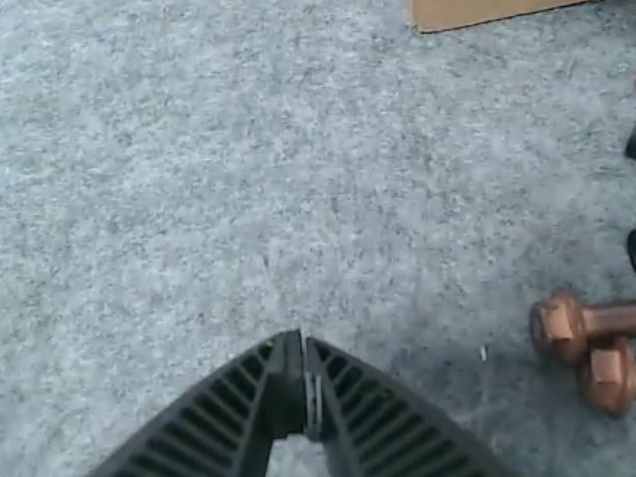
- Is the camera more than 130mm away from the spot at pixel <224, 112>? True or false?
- True.
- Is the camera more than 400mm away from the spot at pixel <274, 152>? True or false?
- False.
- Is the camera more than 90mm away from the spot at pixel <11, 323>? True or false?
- True.
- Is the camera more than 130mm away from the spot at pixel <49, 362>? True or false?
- True.
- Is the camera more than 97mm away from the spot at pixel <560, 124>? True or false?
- True.
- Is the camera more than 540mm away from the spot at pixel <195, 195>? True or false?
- False.
